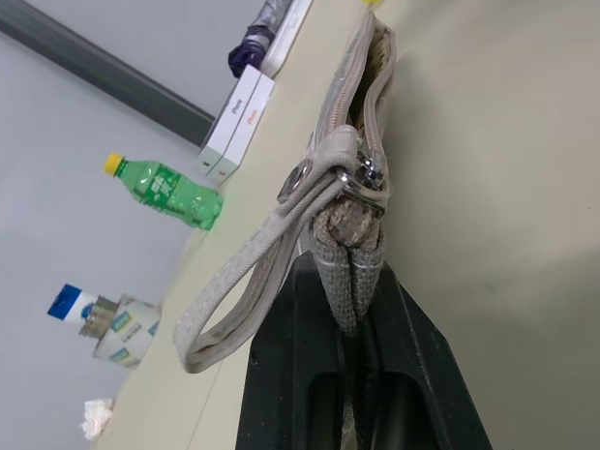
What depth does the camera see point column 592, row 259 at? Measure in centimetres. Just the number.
9.0
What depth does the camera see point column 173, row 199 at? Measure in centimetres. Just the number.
48.2
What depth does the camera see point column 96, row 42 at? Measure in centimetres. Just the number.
83.4
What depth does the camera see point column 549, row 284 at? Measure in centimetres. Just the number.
9.6
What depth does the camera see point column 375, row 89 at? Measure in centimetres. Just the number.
11.8
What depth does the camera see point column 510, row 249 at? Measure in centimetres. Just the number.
10.9
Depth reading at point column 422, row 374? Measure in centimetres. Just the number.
6.0
